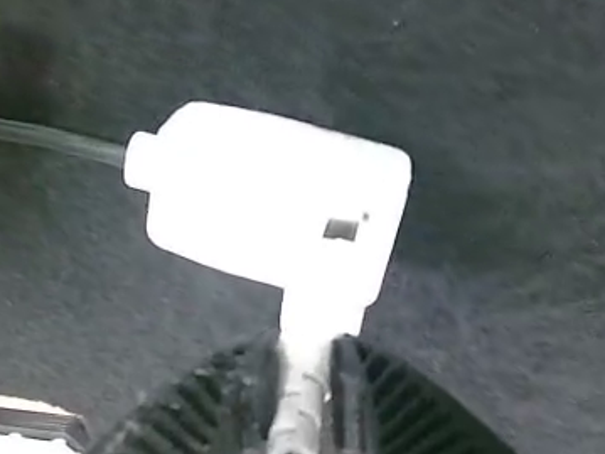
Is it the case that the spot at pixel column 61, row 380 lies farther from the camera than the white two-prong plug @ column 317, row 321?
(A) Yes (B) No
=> (A)
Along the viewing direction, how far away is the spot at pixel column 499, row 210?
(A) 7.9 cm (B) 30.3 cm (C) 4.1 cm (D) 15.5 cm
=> (D)
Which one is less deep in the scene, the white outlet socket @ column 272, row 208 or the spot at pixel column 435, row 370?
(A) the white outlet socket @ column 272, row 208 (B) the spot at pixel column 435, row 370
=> (A)
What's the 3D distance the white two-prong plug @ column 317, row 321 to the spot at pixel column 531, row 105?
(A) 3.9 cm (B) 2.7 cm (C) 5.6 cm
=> (C)
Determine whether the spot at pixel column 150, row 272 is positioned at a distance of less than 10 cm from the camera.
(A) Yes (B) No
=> (B)
